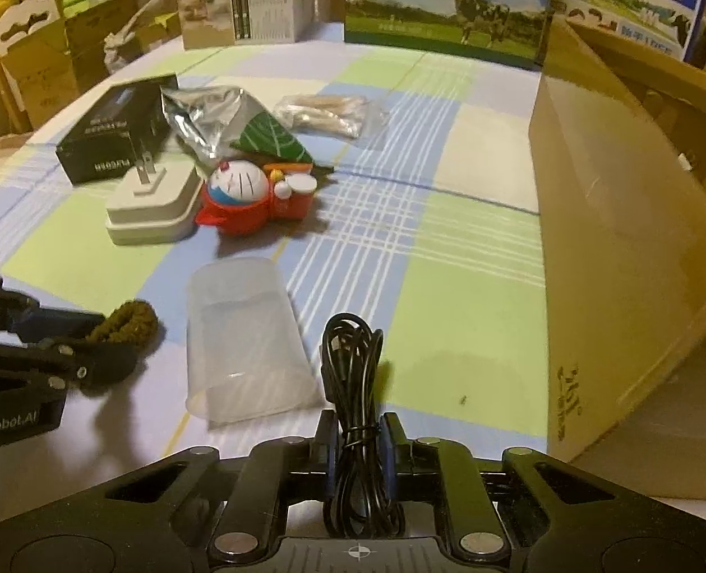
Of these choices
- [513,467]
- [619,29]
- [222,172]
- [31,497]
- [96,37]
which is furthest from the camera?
[96,37]

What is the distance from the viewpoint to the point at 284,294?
0.220 m

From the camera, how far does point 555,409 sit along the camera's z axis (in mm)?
164

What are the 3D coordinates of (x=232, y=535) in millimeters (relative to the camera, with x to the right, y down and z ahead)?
(-19, 38, 55)

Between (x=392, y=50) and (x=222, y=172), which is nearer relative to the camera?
(x=222, y=172)

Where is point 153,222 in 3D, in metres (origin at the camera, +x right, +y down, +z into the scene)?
(-0.125, -0.042, 0.242)

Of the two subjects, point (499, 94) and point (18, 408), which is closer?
point (18, 408)

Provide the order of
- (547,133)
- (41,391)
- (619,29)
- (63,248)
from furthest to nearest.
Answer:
(619,29) > (547,133) > (63,248) > (41,391)

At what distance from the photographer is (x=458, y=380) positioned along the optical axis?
188 millimetres

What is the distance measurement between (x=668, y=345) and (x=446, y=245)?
170 millimetres

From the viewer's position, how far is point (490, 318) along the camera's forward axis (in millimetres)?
213

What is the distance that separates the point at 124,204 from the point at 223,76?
291mm

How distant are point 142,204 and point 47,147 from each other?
0.888 feet

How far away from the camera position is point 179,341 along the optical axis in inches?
7.88

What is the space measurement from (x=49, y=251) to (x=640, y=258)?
34.3 centimetres

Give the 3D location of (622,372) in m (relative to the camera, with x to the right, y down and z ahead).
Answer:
(0.084, 0.025, 0.110)

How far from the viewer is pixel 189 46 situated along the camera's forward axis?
0.529 m

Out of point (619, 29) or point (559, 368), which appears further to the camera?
point (619, 29)

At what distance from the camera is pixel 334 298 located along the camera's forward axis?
0.723ft

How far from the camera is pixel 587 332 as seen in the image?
0.149 metres

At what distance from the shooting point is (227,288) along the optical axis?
220mm

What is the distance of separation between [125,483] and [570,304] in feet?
0.608
